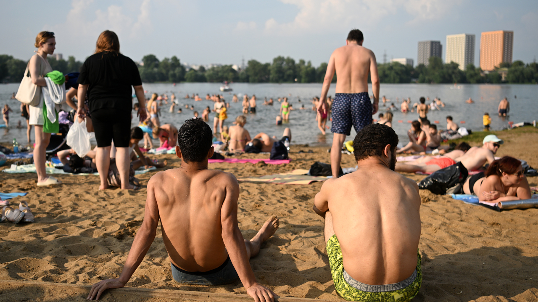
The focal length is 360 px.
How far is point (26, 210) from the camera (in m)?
3.514
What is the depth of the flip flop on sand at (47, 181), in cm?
490.6
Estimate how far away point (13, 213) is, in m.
3.438
